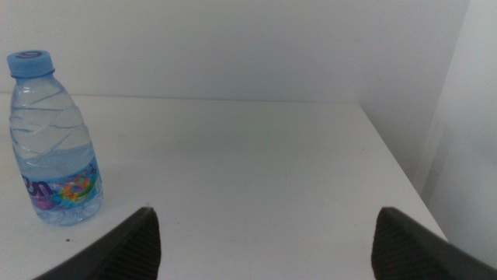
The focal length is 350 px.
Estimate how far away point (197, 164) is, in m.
0.456
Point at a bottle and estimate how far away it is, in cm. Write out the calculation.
Location: (54, 154)
Edge pixels: (22, 51), (76, 223)
Size in the image = √((76 - 22)² + (223 - 51)²) = 180 px
Actual size ≈ 16.5 cm
Depth = focal length × actual size / size in the image = 350 × 16.5 / 180 = 32.1 cm
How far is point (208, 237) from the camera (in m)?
0.342
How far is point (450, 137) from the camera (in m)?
0.613
